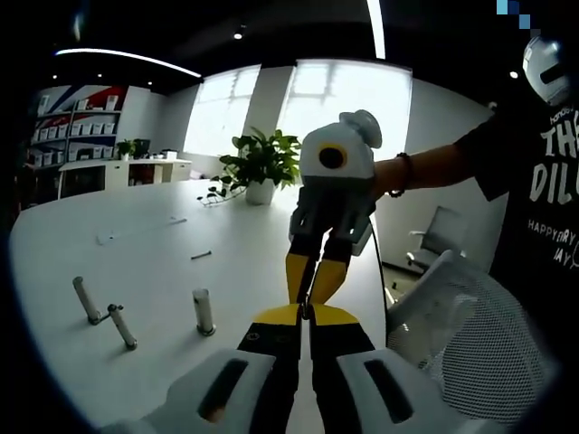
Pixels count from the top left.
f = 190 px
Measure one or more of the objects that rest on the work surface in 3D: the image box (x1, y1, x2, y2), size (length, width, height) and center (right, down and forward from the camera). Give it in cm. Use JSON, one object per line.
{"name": "metal cylinder", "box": [193, 288, 216, 336], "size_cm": [2.0, 1.3, 6.4], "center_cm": [-10.2, 11.4, 18.7]}

